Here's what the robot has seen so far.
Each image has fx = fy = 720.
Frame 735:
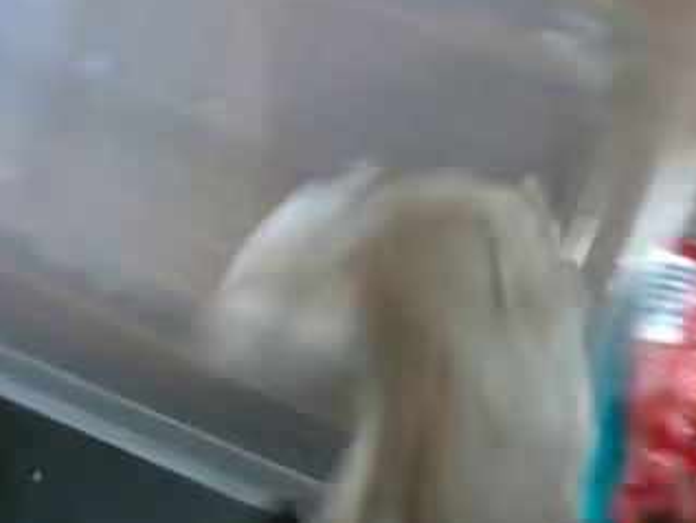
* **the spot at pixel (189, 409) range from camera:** 32 cm
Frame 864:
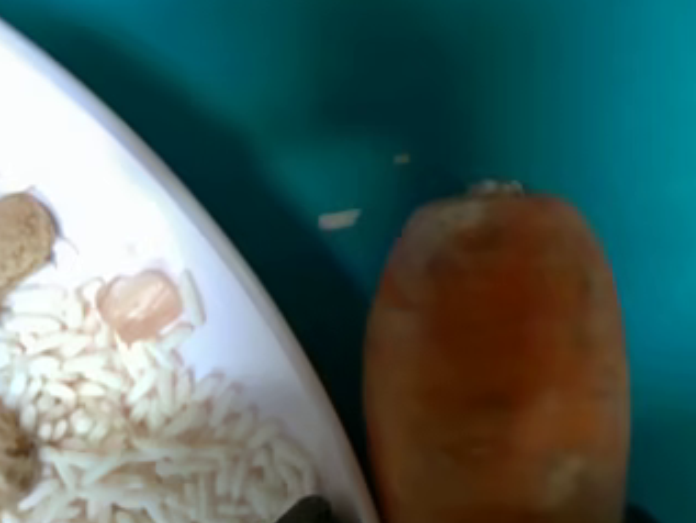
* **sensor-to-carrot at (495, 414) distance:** 7 cm
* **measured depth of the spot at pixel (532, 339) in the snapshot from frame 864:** 7 cm
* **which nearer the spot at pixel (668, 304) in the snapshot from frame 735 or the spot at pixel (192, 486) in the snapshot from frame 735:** the spot at pixel (668, 304) in the snapshot from frame 735
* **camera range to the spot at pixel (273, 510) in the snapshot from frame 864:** 10 cm
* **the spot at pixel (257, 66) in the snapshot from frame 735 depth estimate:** 31 cm
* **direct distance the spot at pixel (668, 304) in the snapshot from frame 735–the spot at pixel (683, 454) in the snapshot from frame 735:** 6 cm
